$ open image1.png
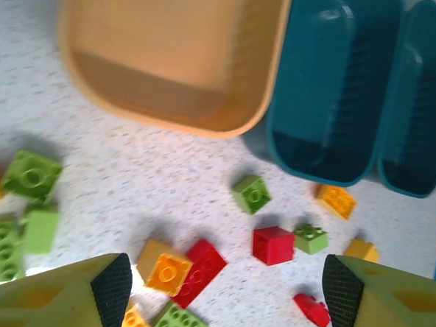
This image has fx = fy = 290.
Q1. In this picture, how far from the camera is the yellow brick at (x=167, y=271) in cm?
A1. Around 24.9 cm.

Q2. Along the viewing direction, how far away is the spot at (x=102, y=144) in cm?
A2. About 24.9 cm.

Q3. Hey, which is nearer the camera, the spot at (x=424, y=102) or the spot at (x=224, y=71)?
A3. Should be the spot at (x=224, y=71).

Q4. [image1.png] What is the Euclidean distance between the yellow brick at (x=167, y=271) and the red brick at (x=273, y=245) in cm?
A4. Just about 12.4 cm.

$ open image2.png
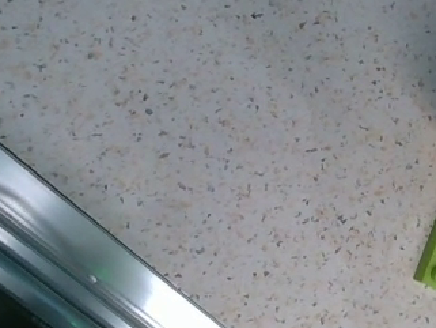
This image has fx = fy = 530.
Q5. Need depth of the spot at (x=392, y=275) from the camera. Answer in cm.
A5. Estimated at 30.2 cm.

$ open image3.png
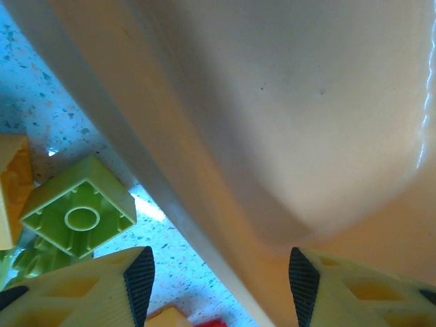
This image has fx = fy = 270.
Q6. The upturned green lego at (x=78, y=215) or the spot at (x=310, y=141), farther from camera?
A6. The spot at (x=310, y=141) is the more distant one.

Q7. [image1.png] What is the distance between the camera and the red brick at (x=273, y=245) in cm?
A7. 31.4 cm from the camera.

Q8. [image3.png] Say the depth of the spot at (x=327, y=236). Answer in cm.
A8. Looks like 19.5 cm.

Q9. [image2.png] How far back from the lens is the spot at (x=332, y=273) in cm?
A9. Looks like 29.3 cm.

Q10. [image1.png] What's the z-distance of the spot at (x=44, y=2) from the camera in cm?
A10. Looks like 21.9 cm.

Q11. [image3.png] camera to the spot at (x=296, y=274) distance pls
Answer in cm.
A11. Maybe 8.5 cm.

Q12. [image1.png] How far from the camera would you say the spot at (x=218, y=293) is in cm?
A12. Roughly 32.4 cm.

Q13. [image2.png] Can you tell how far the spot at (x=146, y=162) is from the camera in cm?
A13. Depth: 27.2 cm.

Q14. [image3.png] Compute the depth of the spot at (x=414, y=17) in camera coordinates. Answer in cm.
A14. Maybe 13.0 cm.

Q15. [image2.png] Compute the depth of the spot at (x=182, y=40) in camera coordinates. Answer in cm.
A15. 27.6 cm from the camera.

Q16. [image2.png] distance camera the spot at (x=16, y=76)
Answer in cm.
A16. It's 25.9 cm away.

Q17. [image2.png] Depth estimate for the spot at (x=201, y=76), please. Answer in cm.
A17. It's about 27.8 cm away.

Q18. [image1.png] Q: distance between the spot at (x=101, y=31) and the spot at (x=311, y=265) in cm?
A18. Around 37.1 cm.

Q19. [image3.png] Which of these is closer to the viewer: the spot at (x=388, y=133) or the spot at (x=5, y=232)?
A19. The closer one is the spot at (x=5, y=232).

